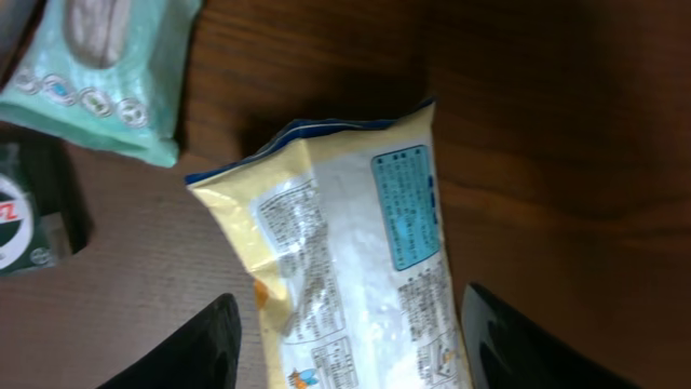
Operator: Checking: how far is the bag near column 322, row 205 from my camera right now in centimetres?
Robot: 16.8 cm
Operator: How far left or right of the fingertips is the bag near column 322, row 205 in centimetres?
Robot: Left 1.0 cm
